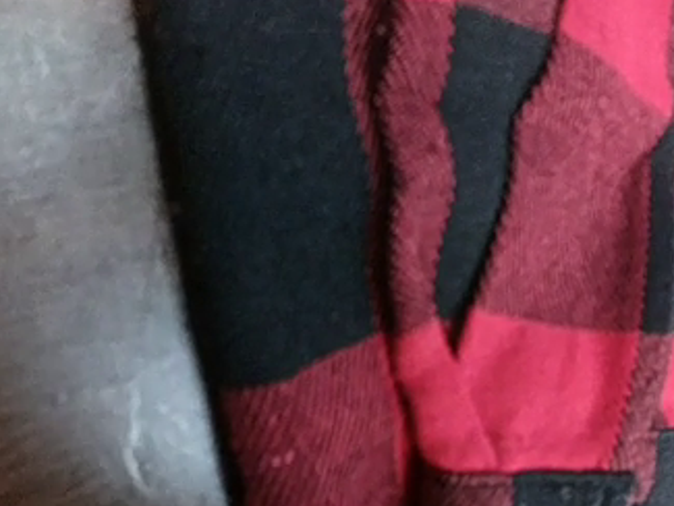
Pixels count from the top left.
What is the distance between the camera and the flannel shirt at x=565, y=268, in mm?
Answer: 91mm
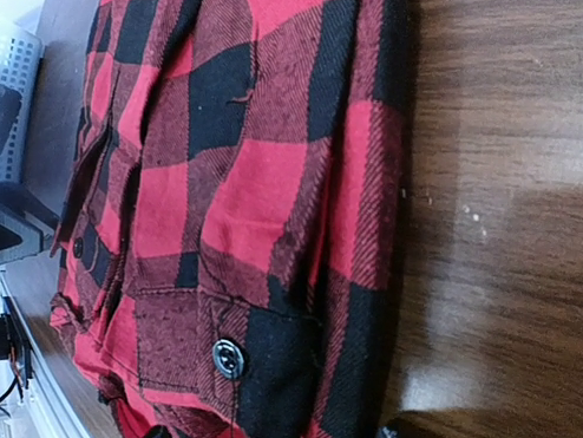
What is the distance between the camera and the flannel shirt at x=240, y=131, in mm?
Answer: 123mm
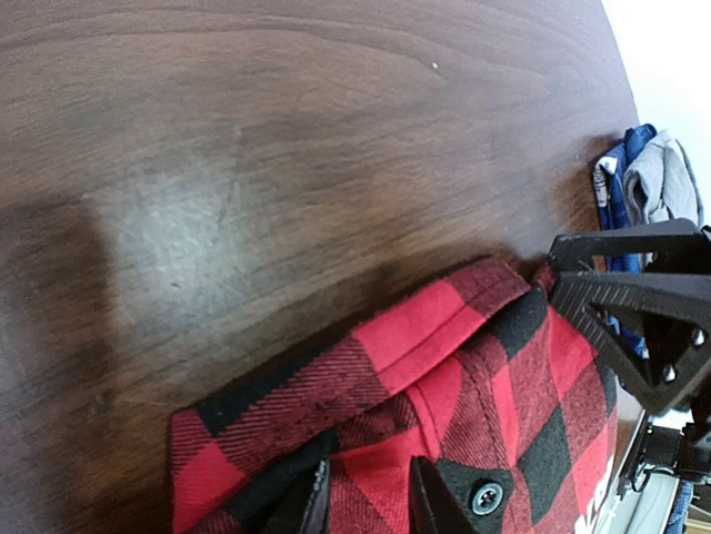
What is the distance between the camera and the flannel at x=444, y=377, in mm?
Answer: 101mm
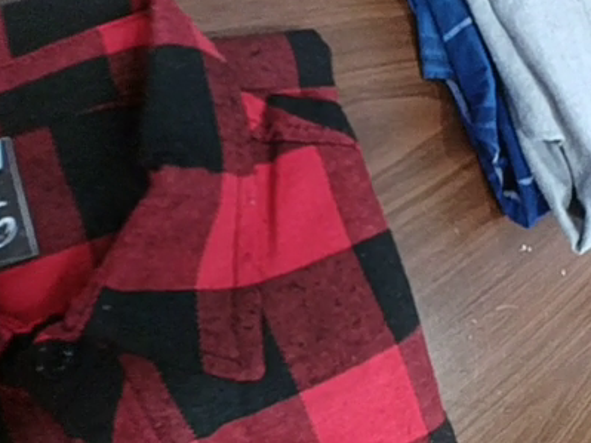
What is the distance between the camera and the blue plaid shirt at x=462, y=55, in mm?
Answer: 220mm
